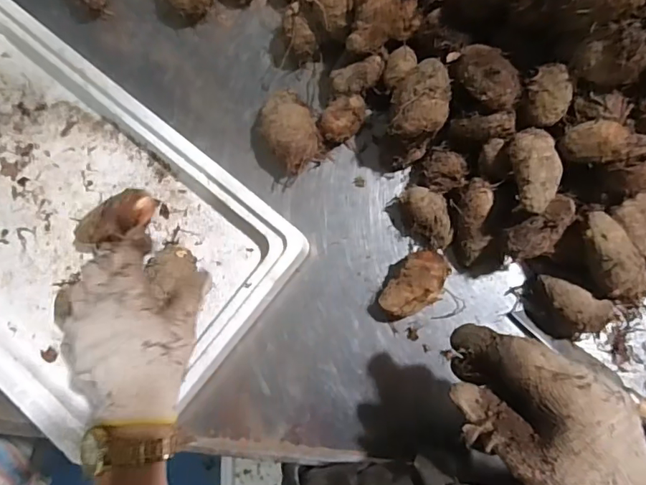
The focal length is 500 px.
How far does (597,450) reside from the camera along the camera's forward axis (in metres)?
0.288

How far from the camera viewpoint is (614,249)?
1.299 ft

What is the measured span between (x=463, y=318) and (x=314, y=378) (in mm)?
156

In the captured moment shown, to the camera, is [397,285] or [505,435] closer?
[505,435]

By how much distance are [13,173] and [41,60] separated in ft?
0.407

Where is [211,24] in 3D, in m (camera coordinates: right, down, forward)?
(-0.123, -0.240, 0.544)

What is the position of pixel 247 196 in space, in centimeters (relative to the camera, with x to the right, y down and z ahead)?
(-7.1, -4.3, 46.6)

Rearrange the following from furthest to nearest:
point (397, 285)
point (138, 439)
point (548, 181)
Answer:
point (397, 285)
point (548, 181)
point (138, 439)

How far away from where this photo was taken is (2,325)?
50.9cm

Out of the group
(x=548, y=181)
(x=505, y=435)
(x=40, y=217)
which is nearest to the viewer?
(x=505, y=435)

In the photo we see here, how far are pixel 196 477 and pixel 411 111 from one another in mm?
1159

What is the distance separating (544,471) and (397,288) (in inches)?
7.85

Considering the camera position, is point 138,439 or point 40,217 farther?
point 40,217

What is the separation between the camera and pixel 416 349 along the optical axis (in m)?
0.482

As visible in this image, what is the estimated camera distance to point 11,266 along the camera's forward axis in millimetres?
521

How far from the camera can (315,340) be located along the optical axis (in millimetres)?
495

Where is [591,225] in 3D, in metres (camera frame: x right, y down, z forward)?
(0.217, -0.014, 0.407)

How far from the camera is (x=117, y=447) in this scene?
350mm

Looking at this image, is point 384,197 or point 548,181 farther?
point 384,197

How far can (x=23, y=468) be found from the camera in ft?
2.512

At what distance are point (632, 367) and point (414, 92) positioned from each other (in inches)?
12.50

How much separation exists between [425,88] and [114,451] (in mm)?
370

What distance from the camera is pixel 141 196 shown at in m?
0.468
